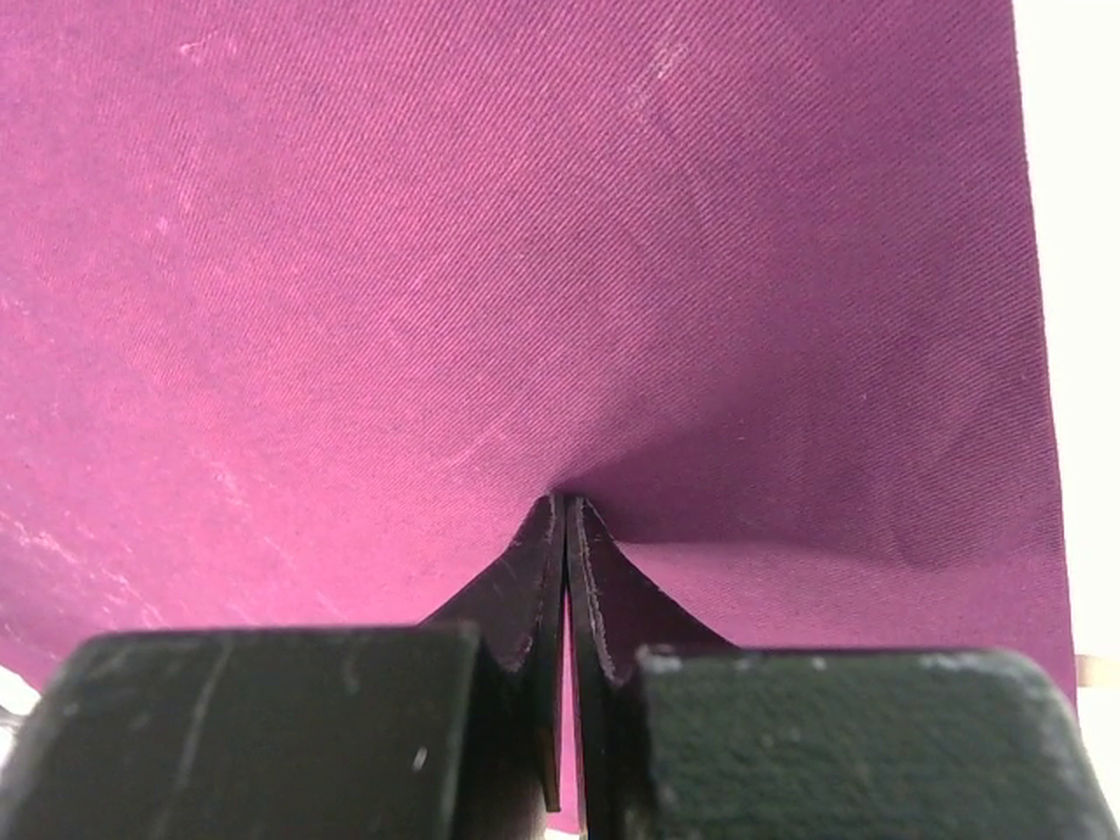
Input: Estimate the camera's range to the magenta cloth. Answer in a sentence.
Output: It's 13.2 centimetres away.
